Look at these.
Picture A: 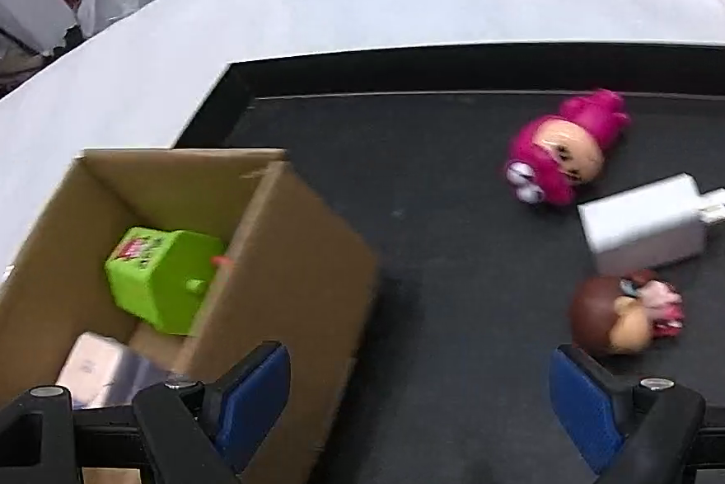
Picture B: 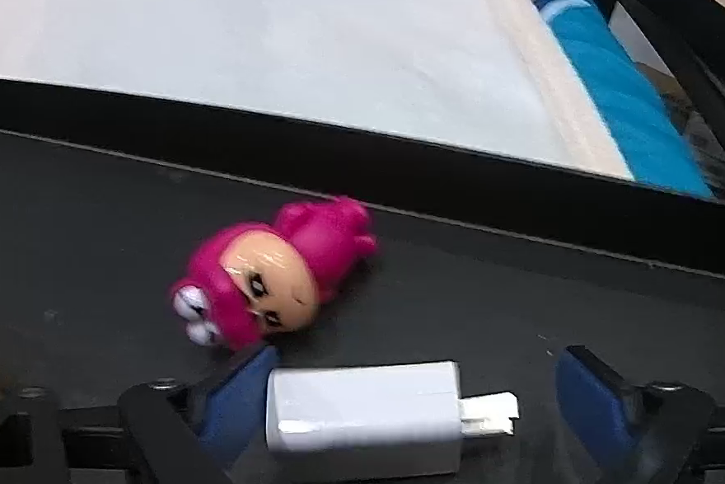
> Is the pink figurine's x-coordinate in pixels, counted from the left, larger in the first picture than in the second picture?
Yes.
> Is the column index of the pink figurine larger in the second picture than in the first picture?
No.
